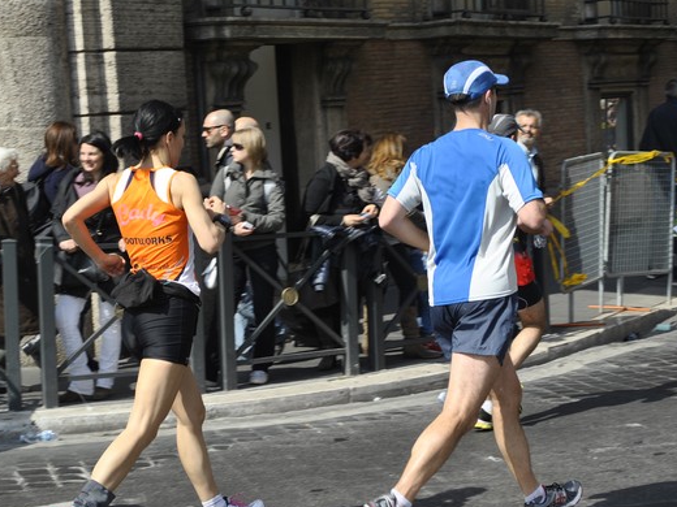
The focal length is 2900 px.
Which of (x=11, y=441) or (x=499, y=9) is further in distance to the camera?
(x=499, y=9)

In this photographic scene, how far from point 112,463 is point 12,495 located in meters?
2.58

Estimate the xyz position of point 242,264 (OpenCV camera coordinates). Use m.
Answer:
(-0.63, 0.07, 19.11)

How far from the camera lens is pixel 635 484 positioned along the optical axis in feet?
44.2

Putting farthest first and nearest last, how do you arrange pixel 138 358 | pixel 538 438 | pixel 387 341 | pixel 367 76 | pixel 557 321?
pixel 367 76 > pixel 557 321 > pixel 387 341 > pixel 538 438 > pixel 138 358

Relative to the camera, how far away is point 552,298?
89.4 feet

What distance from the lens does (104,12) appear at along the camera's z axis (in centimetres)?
2362

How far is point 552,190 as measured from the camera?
1477 inches

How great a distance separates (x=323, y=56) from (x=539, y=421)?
13.6 m

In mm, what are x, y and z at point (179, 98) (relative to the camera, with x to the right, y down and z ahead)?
(-1379, -1346, 25101)

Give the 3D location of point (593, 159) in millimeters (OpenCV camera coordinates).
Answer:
(2066, -766, 23537)

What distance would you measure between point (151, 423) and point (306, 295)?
25.7 feet

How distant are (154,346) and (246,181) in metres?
7.60

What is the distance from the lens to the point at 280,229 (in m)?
19.1

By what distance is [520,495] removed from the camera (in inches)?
520

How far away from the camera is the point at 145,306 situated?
11644 millimetres

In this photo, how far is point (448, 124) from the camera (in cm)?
3365

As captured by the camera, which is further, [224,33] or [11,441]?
[224,33]

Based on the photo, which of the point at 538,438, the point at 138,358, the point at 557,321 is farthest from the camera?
the point at 557,321

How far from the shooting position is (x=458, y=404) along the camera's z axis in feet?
36.7

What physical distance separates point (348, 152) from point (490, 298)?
8.59 meters

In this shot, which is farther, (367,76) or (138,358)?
(367,76)

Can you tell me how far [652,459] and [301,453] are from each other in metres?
2.10
